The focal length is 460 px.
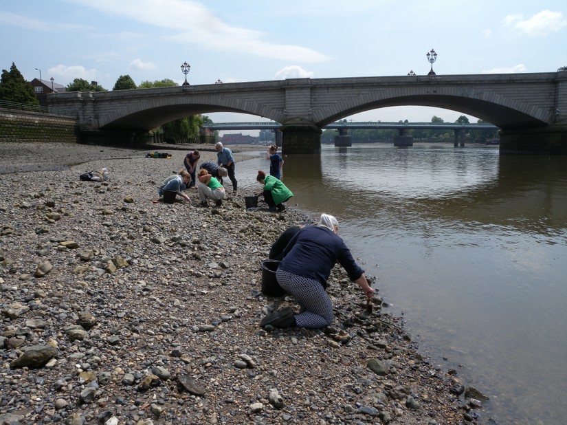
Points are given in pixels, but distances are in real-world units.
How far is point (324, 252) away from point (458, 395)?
1.84 meters

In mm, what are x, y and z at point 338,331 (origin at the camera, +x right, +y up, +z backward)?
(590, -1272, -4898)

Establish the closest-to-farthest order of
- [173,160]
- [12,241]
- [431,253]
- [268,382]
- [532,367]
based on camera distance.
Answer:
[268,382] < [532,367] < [12,241] < [431,253] < [173,160]

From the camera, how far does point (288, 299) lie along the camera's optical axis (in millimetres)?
5676

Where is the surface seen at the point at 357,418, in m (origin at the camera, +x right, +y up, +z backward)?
(0.56, -1.56, -3.46)

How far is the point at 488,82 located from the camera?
3928 cm

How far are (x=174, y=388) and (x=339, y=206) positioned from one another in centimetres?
1106

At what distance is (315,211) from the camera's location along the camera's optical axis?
13.2m

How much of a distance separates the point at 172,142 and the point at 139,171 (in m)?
48.2

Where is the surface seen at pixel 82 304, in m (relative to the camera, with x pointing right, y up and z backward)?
(-2.03, -0.93, -4.59)

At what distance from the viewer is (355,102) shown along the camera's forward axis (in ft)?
140

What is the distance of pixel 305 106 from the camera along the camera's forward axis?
43.4 metres

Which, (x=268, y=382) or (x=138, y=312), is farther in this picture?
(x=138, y=312)

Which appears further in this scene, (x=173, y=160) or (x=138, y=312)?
(x=173, y=160)

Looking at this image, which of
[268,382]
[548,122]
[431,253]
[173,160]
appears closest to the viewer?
[268,382]

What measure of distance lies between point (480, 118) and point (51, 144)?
44.5 metres

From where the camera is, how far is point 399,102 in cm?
4597

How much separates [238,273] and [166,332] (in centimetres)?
221

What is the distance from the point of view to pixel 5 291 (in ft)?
15.4

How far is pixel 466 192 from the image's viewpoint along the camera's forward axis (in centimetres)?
1789

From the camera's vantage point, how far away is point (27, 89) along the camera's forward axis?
51.2 metres

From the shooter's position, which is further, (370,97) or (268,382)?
(370,97)

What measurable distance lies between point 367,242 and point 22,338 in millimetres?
6927
